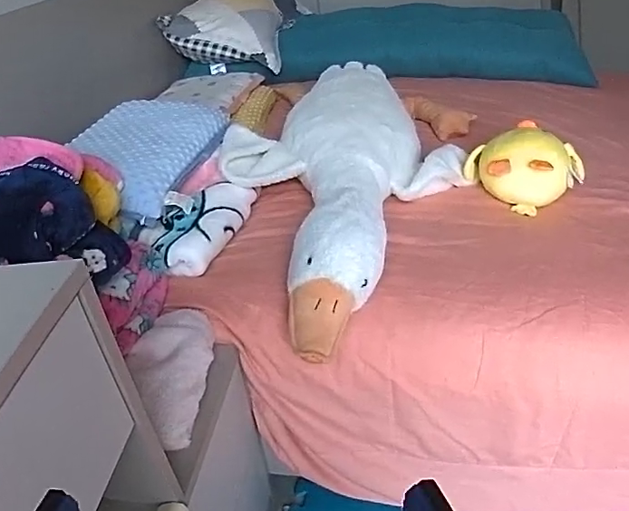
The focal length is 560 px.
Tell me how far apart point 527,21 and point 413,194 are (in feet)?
3.913

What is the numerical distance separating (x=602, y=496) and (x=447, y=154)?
2.328 feet

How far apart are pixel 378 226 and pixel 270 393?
29.6cm

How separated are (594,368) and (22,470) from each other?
729mm

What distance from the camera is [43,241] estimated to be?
609mm

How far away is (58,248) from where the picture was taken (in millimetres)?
636

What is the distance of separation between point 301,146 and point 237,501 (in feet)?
2.095

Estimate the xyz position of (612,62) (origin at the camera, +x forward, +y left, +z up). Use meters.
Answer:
(3.573, -2.235, 1.515)

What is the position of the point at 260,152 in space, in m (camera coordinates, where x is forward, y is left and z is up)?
(1.074, 0.101, 0.202)

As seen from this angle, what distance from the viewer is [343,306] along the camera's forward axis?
74.3 cm

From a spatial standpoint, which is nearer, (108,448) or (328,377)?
(108,448)

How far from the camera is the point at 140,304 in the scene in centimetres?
75.4

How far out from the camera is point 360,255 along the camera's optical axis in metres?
0.762

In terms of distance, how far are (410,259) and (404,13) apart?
130.6 cm

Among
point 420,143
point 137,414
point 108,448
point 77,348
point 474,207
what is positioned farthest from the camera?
point 420,143

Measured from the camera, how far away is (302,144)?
1.040m

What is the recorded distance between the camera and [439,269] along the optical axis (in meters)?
0.832

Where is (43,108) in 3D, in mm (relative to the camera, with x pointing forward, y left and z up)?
(1090, 573, 344)

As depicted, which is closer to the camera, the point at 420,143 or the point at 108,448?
the point at 108,448

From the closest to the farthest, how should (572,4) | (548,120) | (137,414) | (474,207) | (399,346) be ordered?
(137,414) < (399,346) < (474,207) < (548,120) < (572,4)

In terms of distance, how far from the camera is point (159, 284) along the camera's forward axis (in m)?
0.813

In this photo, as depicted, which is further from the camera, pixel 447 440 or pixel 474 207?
pixel 474 207

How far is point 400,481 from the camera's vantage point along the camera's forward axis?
88.0 centimetres
